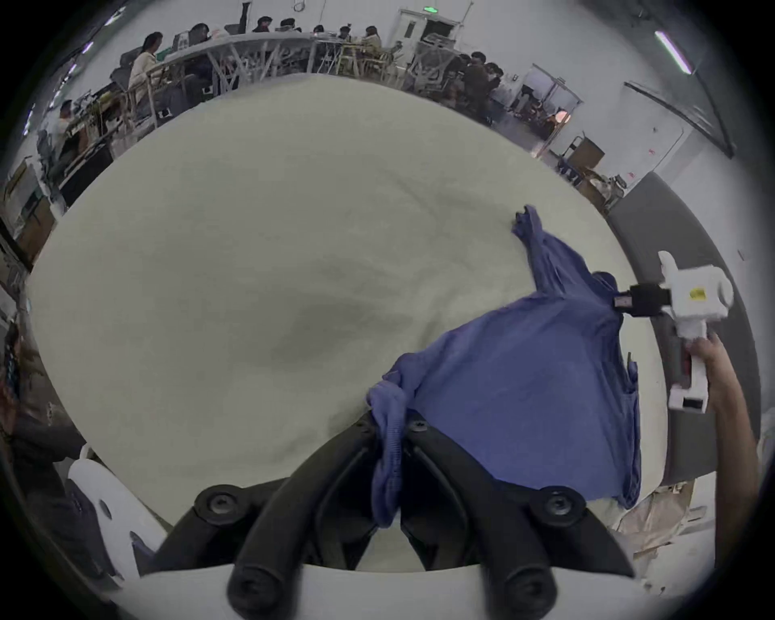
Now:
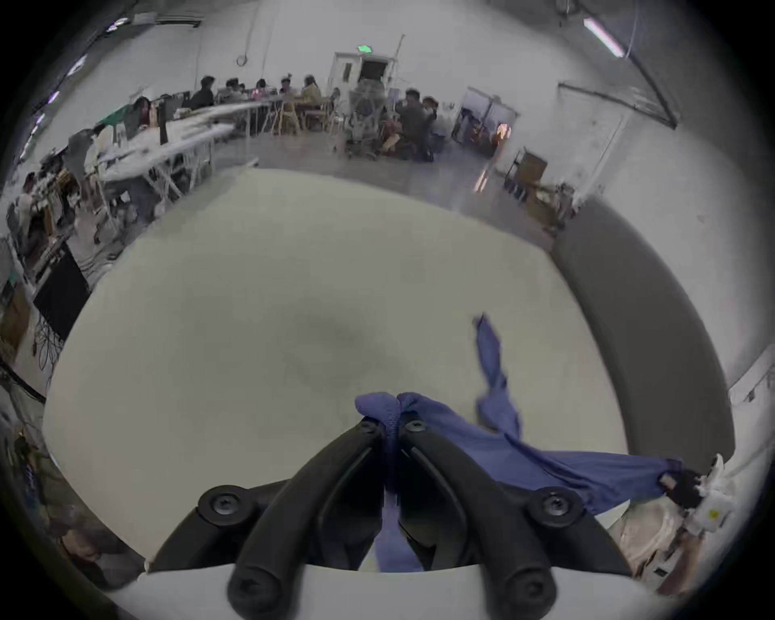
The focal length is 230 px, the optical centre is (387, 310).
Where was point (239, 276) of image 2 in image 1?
[324, 120]
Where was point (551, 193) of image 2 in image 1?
[604, 183]
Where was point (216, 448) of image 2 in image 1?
[257, 240]
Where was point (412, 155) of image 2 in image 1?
[471, 114]
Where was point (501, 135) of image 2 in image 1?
[559, 120]
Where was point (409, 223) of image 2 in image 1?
[488, 139]
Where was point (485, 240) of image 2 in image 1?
[554, 180]
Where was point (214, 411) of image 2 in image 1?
[271, 202]
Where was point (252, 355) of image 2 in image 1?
[337, 165]
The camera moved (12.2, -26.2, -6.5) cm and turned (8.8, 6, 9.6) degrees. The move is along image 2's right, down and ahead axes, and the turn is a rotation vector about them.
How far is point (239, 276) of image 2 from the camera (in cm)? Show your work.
Same point in image 1: (324, 120)
Lens distortion: too large to triangulate
Estimated depth ≈ 51.8 cm
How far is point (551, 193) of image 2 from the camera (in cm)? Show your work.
Same point in image 1: (604, 183)
Lens distortion: too large to triangulate
Estimated depth ≈ 335.0 cm
